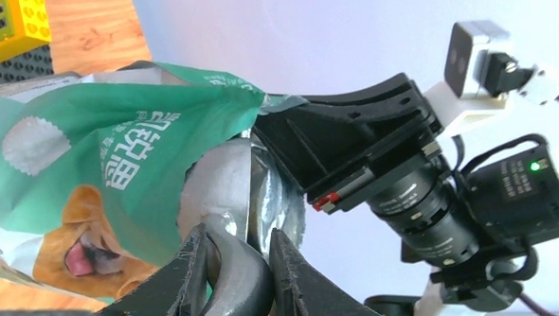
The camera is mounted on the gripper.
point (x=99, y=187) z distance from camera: 25 centimeters.
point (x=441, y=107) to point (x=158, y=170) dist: 19 centimeters.
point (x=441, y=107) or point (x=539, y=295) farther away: Point (x=539, y=295).
